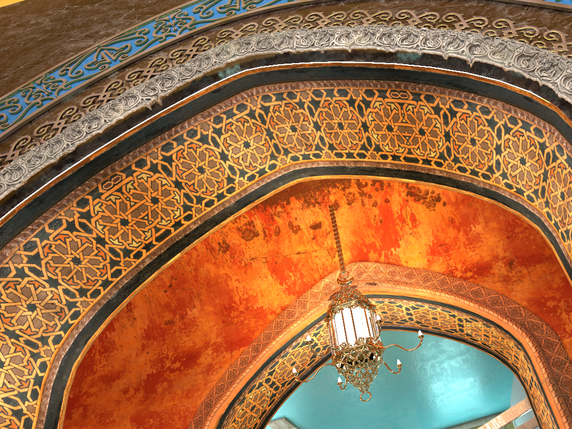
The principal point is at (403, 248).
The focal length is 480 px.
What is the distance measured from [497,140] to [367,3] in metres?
1.46

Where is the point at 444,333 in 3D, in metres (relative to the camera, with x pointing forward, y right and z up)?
(6.43, 0.62, -1.14)

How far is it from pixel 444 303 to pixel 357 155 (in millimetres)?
2458

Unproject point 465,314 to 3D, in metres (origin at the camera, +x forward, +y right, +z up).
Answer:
(5.70, 0.78, -0.79)

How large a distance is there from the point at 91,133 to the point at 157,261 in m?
1.16

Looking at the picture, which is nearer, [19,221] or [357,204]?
[19,221]

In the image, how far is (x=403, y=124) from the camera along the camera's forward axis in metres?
3.45

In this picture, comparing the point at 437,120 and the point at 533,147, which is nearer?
the point at 533,147

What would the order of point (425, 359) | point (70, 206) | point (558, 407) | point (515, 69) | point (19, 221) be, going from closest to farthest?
point (515, 69) → point (19, 221) → point (70, 206) → point (558, 407) → point (425, 359)

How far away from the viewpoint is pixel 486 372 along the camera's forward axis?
9.53 meters

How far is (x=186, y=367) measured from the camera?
5.66m

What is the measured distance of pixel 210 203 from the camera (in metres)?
3.83

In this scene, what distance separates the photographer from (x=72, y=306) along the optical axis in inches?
132

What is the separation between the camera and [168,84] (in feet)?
10.3

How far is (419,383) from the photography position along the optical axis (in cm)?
912

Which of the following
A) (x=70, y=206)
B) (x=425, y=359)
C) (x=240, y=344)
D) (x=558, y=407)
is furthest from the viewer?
(x=425, y=359)

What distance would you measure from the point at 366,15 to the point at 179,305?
422 cm

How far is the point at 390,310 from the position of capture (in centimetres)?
623

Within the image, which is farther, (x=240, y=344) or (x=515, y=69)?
(x=240, y=344)

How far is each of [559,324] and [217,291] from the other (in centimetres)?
409

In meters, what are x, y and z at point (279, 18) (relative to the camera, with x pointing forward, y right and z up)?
(3.59, -0.94, 1.74)

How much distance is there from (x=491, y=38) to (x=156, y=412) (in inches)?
204

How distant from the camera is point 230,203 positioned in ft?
13.0
